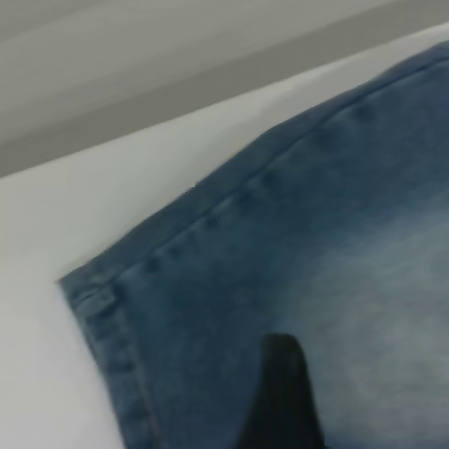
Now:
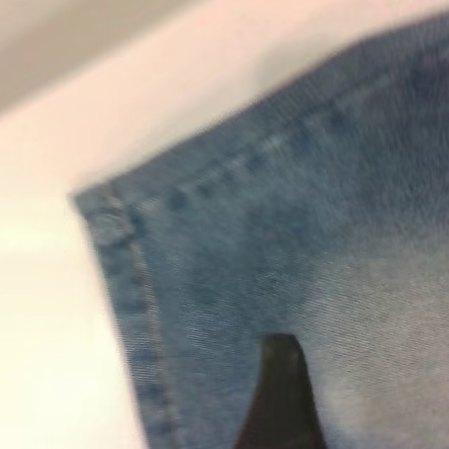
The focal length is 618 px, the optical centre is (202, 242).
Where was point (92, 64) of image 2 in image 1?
[109, 134]
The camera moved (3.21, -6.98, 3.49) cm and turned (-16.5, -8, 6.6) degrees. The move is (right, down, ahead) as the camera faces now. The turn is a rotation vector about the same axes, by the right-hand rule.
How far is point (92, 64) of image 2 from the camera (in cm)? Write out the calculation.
In image 1: (109, 134)
Lens distortion: small
Corrected for the turn = (109, 134) rotated by (16.5, 8, -6.6) degrees = (168, -54)
Parallax in y = -54 - 64 = -118 px
Pixels from centre = -54 - 242 = -296 px
Depth = (focal length × move down - pixels from centre × move ahead) / parallax = (618 × (-6.98) - (-296) × 3.49) / (-118) = (-4313.64 - (-1033.04)) / (-118) = -3280.6 / (-118) = 27.8 cm
